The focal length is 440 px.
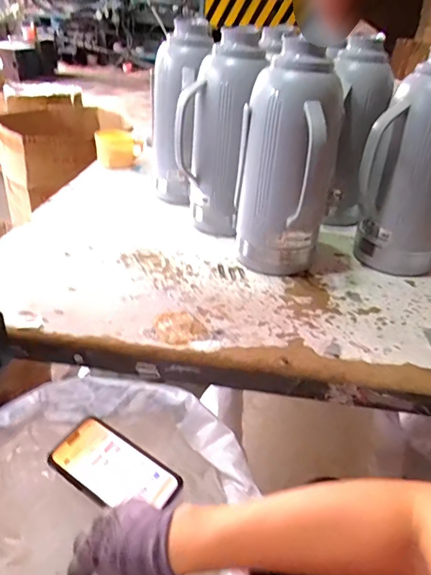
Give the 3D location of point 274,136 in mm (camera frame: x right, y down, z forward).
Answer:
(93, -238, 700)

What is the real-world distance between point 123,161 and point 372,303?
82.2cm

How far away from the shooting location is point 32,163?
6.172 ft

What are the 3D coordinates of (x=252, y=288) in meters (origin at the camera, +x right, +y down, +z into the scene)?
(0.066, 0.002, 0.792)

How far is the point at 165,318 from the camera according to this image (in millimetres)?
687

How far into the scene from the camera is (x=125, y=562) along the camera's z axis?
15.50 inches

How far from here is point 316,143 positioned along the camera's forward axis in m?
0.651

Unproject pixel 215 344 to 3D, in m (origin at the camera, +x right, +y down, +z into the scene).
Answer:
(0.000, 0.083, 0.644)

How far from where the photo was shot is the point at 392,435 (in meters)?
0.800

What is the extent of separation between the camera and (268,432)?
0.900 metres

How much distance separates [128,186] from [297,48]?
0.616 metres

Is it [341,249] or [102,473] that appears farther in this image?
[341,249]

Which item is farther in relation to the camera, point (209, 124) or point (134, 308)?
point (209, 124)

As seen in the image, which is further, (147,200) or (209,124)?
(147,200)

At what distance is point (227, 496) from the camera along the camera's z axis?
546 mm

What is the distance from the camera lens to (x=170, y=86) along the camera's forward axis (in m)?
0.936

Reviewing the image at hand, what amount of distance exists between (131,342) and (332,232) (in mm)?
578

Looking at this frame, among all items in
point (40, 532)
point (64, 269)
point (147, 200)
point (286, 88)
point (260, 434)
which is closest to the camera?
point (40, 532)

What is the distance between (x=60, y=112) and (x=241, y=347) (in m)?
2.164

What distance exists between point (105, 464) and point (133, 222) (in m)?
0.555

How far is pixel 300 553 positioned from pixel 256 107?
0.614 meters

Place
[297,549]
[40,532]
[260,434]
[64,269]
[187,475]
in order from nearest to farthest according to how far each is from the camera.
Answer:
[297,549]
[40,532]
[187,475]
[64,269]
[260,434]

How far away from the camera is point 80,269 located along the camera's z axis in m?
0.791
